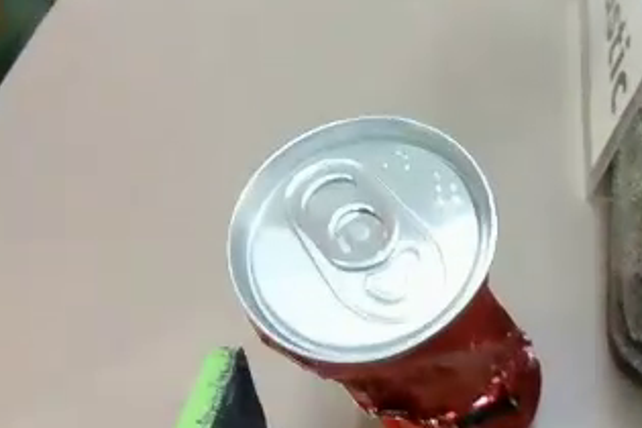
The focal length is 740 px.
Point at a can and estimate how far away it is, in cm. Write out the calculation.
Position in the image: (363, 229)
Edge pixels: (263, 339), (487, 277)
Size in the image = sqrt((487 - 263)**2 + (339 - 277)**2) = 232 px
Physical size ~ 4.1 cm
Depth = focal length * physical size / size in the image = 740 * 4.1 / 232 = 13.1 cm
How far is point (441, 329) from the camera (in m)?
0.123
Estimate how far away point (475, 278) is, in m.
0.126
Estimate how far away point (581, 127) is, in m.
0.304
